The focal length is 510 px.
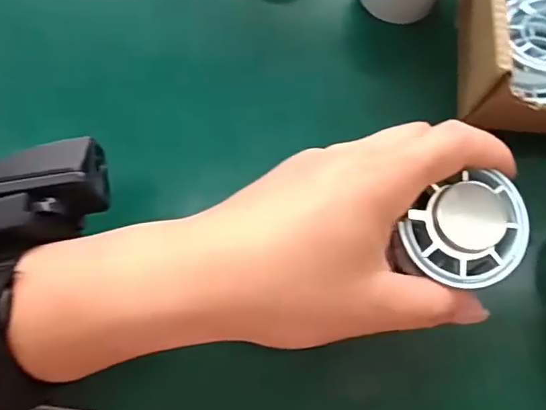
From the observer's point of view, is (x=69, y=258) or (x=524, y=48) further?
(x=524, y=48)

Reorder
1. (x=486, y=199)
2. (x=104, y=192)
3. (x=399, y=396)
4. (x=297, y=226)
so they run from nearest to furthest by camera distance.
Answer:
(x=297, y=226), (x=486, y=199), (x=104, y=192), (x=399, y=396)

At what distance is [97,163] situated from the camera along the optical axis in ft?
0.762

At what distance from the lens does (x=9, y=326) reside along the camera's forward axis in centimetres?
19.1

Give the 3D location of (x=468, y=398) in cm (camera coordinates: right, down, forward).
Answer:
(9.8, 9.5, 25.9)

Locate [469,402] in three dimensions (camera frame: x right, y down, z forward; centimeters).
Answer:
(9.8, 9.6, 25.8)

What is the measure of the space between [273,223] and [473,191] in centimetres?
9.2

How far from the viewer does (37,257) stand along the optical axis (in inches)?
7.93

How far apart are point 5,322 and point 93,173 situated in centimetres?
6.7

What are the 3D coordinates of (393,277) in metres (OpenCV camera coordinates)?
(0.049, 0.028, 0.203)

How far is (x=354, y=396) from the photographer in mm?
263

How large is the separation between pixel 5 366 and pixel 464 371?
204mm

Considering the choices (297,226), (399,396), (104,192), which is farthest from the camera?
(399,396)

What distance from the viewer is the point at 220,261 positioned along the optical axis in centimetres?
18.7

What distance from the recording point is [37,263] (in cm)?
19.9

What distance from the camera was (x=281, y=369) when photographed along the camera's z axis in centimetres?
26.7

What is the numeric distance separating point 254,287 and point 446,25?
19.7 cm

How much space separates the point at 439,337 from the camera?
0.874ft

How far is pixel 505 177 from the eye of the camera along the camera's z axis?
0.219 metres

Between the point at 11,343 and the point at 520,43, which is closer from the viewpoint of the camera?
the point at 11,343

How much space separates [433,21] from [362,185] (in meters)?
0.154

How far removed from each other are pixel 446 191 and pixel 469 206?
1.1 centimetres
